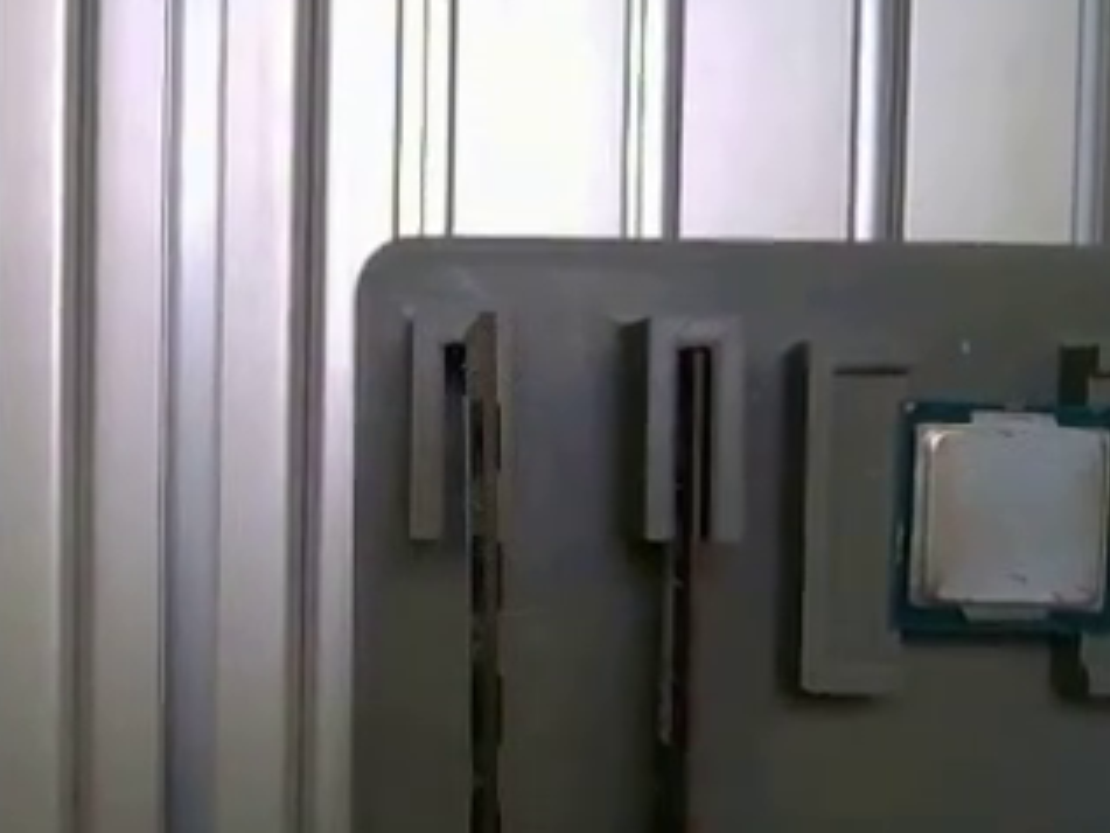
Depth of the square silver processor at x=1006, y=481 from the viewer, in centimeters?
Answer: 22.0 cm.
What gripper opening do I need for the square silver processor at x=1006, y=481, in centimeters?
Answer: 3.2 cm.
